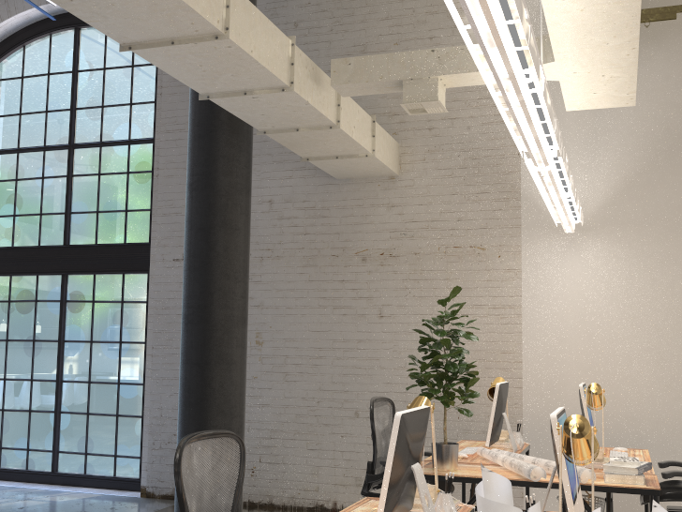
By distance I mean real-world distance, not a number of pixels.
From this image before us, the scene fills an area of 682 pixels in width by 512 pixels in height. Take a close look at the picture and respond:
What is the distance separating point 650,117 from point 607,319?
66.9 inches

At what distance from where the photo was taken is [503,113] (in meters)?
3.71

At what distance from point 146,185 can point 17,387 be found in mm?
2626

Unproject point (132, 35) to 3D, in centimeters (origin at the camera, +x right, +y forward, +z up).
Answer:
(-106, 423, 112)

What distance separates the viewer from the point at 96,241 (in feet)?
29.0

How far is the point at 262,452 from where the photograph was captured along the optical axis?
762 cm

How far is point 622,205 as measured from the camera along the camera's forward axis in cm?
687

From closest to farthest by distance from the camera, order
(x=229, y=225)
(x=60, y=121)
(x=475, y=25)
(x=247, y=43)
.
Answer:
1. (x=475, y=25)
2. (x=247, y=43)
3. (x=229, y=225)
4. (x=60, y=121)

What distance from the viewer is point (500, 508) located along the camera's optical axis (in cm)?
167

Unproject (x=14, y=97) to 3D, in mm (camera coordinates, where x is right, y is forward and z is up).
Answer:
(-3709, 9409, 1803)

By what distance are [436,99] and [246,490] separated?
169 inches

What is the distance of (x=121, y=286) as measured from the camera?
28.5ft

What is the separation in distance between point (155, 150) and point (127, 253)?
1.13 m

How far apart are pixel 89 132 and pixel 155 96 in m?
0.90

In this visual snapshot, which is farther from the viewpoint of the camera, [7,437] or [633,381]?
[7,437]

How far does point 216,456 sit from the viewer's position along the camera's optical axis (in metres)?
3.52

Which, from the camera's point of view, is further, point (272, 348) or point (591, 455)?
point (272, 348)

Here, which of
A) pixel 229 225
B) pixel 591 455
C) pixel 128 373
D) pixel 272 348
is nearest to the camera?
pixel 591 455

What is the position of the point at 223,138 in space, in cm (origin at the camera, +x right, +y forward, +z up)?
(-93, 655, 93)

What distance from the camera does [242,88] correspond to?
199 inches

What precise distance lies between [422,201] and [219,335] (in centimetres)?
225

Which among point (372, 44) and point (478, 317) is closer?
point (478, 317)

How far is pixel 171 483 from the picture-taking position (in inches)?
310
